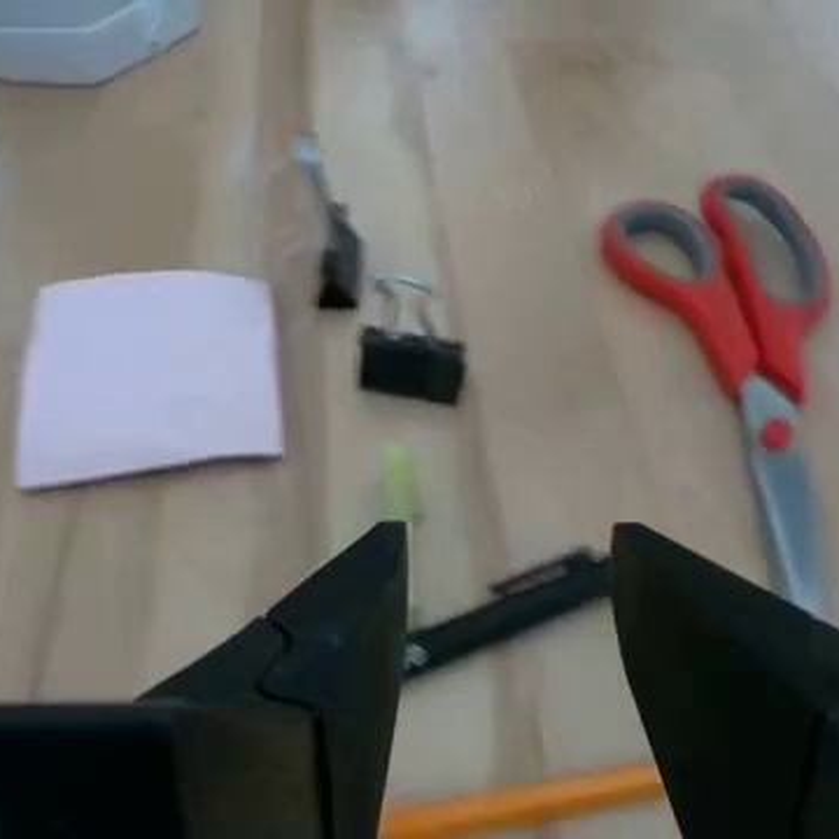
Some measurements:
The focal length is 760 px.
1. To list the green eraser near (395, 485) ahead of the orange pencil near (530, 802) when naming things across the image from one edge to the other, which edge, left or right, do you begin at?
Left
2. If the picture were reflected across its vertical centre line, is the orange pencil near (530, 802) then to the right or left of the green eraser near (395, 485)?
Left
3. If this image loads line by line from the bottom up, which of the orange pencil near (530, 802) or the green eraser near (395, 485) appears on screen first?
The orange pencil
